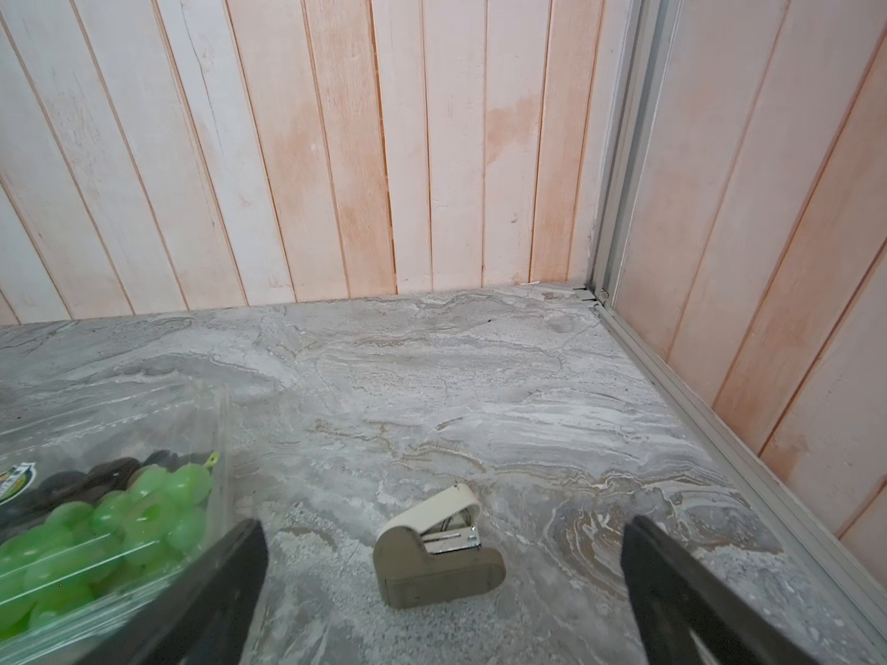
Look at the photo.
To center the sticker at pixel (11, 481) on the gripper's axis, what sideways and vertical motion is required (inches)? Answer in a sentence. Aligning the claw with the sticker at pixel (11, 481) in the end effector's frame takes 9.8 in left and 3.2 in down.
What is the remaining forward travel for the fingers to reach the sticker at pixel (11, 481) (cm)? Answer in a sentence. The fingertips would draw even with the sticker at pixel (11, 481) after a forward move of 8.8 cm.
